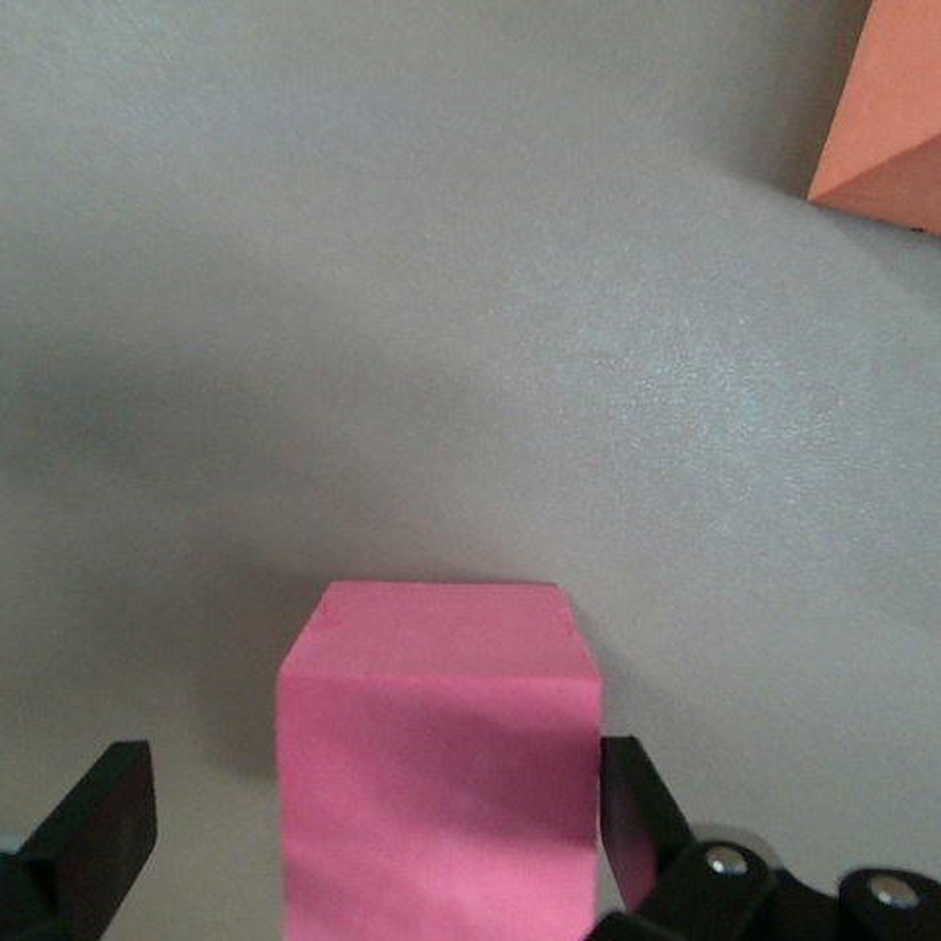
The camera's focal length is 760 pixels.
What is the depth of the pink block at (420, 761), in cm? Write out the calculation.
Physical size ~ 5.6 cm
Edges: (279, 761), (598, 761)
Apparent size = 598 - 279 = 319 px
Distance = focal length * physical size / apparent size = 760 * 5.6 / 319 = 13.3 cm
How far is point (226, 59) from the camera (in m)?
0.178
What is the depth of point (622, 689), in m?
0.196
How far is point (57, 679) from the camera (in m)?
0.200
